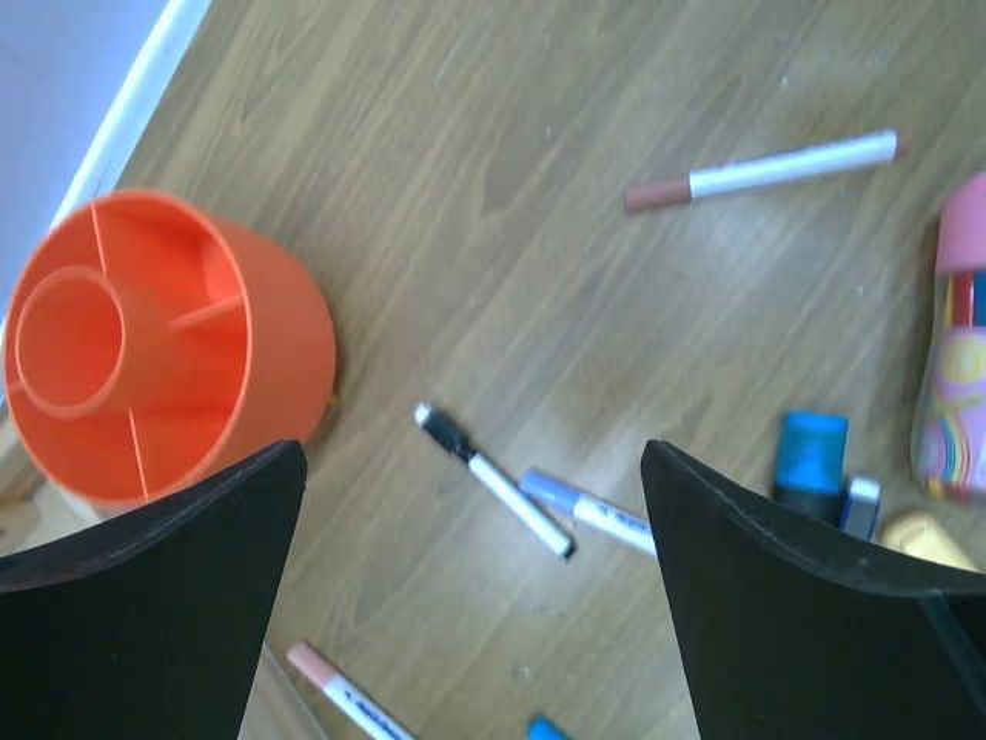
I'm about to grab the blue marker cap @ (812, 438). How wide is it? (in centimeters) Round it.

3 cm, roughly.

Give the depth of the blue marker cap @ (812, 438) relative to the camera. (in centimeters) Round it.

It's roughly 27 cm from the lens.

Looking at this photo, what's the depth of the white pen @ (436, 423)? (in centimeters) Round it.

About 32 cm from the camera.

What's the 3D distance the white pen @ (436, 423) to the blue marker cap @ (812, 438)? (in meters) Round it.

They're about 0.18 m apart.

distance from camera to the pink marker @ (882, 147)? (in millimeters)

262 mm.

